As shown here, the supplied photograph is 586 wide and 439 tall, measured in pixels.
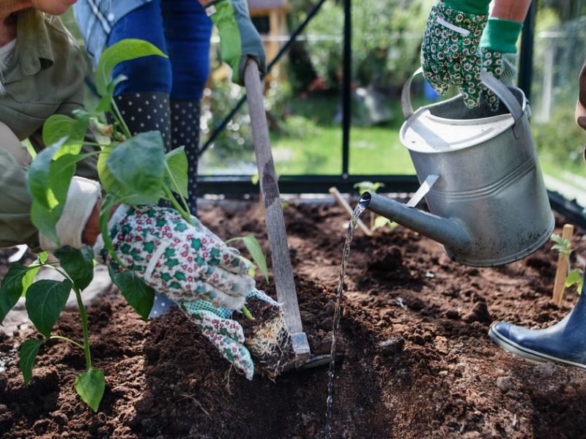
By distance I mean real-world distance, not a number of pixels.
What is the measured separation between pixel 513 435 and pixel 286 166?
10.4 ft

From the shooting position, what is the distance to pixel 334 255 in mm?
2376

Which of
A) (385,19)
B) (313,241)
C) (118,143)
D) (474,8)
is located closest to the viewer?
(118,143)

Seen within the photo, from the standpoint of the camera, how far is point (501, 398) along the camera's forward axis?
4.64ft

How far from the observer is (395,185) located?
10.0ft

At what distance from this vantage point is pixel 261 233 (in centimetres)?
261

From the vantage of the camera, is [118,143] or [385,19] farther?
[385,19]

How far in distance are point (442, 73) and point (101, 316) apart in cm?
117

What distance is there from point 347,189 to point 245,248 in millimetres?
957

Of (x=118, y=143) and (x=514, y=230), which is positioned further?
(x=514, y=230)

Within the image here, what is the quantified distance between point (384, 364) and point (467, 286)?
0.65 meters

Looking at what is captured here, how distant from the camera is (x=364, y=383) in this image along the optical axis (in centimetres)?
152

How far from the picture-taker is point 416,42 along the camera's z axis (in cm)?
631

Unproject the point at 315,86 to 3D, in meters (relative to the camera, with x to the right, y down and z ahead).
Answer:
(0.22, -1.29, 6.33)

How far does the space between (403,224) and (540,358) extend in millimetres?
447

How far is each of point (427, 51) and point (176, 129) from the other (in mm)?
862

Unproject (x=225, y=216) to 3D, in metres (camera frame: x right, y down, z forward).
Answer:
(-0.30, -0.01, 2.87)

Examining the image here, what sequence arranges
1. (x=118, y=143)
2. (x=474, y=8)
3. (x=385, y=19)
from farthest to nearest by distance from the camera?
(x=385, y=19)
(x=474, y=8)
(x=118, y=143)

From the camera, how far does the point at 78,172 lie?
5.29ft

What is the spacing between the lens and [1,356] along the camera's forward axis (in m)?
1.72

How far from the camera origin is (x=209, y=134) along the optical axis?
470 cm

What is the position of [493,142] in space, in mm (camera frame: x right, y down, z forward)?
(468, -181, 1536)
